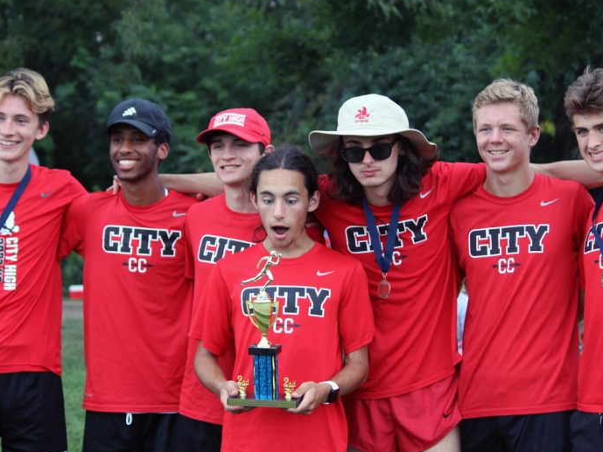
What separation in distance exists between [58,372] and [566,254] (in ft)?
8.84

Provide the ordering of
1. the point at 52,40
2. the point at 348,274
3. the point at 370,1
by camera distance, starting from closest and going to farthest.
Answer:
1. the point at 348,274
2. the point at 370,1
3. the point at 52,40

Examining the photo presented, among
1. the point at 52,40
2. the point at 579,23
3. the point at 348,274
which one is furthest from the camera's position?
the point at 52,40

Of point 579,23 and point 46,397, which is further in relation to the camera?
point 579,23

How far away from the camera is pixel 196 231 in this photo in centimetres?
502

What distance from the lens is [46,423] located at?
5137 mm

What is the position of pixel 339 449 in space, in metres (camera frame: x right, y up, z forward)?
(0.17, -0.99, 4.40)

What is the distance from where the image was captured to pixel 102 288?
17.1 feet

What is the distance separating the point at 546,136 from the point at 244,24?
22.6 ft

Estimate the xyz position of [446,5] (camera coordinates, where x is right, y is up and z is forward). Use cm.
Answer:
(207, 314, 1412)

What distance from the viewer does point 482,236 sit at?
478cm

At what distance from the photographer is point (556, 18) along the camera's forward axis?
11317 mm

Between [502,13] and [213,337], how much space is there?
813cm

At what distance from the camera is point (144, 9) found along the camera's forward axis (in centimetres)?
1784

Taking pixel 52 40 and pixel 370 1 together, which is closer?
pixel 370 1

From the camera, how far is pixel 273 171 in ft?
15.1

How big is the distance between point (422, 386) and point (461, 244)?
72 cm

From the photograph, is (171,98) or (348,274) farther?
(171,98)

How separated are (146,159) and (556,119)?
937 centimetres

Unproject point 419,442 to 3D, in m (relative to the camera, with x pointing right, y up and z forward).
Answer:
(0.56, -1.03, 4.69)

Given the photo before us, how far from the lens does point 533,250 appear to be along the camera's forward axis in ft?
15.4

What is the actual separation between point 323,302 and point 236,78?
14533 millimetres

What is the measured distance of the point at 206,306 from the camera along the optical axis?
15.1ft
